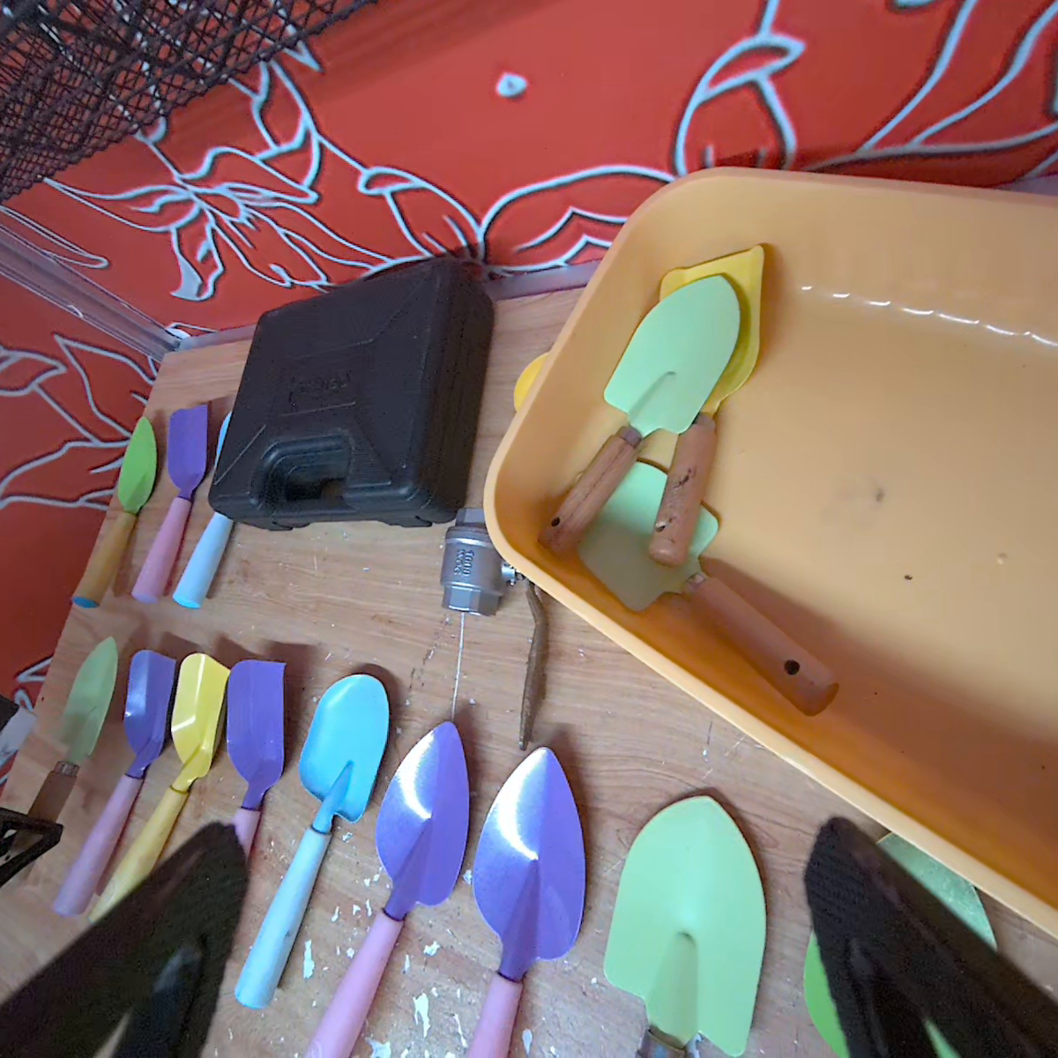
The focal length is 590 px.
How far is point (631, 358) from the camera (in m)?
0.395
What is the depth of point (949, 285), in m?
0.309
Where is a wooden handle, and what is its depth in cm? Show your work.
Position in the image: (788, 666)
Edges: (691, 578), (830, 703)
Apparent span = √((830 − 691)² + (703 − 578)²) = 187 px
Physical span ≈ 8.9 cm
Depth = focal length × physical span / apparent span = 590 × 8.9 / 187 = 28.1 cm
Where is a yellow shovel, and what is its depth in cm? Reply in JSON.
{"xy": [201, 689], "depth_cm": 50.1}
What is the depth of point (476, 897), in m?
0.348
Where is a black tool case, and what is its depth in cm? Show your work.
Position in the image: (347, 443)
Edges: (333, 520), (371, 276)
Apparent span = √((371 − 333)² + (520 − 276)²) = 247 px
Physical span ≈ 18.9 cm
Depth = focal length × physical span / apparent span = 590 × 18.9 / 247 = 45.1 cm
